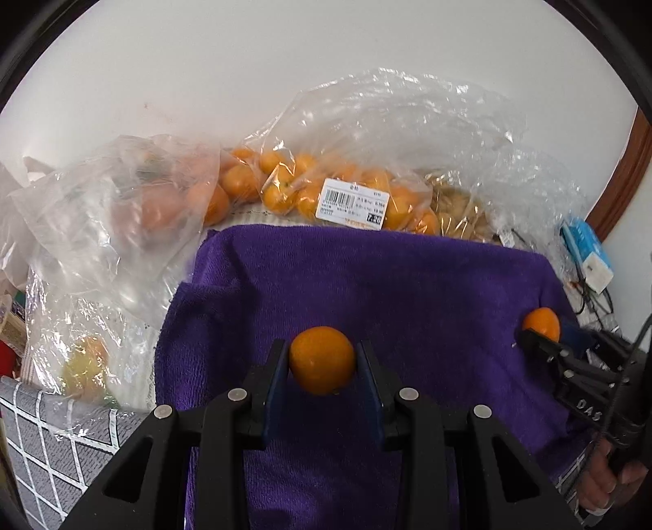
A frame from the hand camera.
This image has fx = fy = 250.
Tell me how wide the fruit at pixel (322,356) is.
3.0 cm.
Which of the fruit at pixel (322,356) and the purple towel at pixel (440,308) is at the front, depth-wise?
The fruit.
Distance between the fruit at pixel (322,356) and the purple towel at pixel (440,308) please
11.6 cm.
